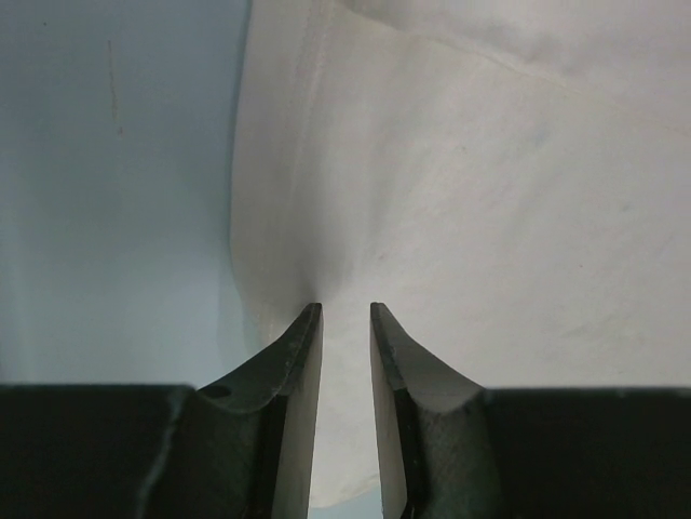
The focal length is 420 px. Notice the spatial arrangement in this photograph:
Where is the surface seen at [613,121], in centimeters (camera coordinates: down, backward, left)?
(-5.0, -14.8, -9.4)

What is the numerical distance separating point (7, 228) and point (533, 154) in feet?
0.577

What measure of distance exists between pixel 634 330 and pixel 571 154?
128 millimetres

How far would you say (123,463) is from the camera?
3.1cm

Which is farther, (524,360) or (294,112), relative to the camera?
(524,360)

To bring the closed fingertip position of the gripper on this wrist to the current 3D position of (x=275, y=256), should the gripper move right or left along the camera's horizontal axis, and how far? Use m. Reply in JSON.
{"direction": "left", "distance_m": 0.025}

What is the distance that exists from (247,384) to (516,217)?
5.06 inches

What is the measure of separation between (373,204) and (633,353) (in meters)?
0.193

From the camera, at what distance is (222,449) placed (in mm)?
50

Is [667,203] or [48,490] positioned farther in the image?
[667,203]

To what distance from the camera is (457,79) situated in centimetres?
12.9

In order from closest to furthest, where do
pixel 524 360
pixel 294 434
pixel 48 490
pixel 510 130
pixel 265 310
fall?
1. pixel 48 490
2. pixel 294 434
3. pixel 510 130
4. pixel 265 310
5. pixel 524 360

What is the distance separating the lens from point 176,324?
16.4cm

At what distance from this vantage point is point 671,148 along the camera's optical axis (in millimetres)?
159

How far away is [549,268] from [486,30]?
107 mm

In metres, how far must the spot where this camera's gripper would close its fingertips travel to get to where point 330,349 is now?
0.044

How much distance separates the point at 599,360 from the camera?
0.238m

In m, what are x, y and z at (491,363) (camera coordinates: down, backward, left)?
(0.053, -0.220, -0.075)

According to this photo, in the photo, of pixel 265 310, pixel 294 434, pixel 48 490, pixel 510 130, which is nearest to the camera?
pixel 48 490

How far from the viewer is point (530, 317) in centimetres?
20.3

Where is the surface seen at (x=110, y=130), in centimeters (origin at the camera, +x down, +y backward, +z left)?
(-3.8, -11.9, 6.8)

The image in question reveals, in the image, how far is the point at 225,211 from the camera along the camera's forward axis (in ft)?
0.459

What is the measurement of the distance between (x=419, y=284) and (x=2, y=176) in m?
0.145

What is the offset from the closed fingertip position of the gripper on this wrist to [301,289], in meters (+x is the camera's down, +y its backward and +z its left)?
(-0.007, -0.016, 0.017)

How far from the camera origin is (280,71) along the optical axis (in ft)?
0.388

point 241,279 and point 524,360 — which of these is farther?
point 524,360

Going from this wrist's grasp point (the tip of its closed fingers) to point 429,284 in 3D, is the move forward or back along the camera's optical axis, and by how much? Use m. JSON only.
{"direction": "forward", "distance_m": 0.029}
